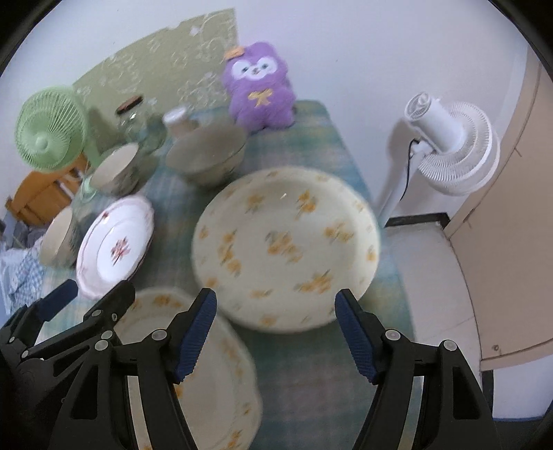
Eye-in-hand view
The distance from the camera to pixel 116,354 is 2 inches.
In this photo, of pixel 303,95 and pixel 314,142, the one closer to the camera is pixel 314,142.
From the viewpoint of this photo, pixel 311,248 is 10 inches away.
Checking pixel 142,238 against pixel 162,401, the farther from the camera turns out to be pixel 142,238.
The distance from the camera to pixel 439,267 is 36 inches.
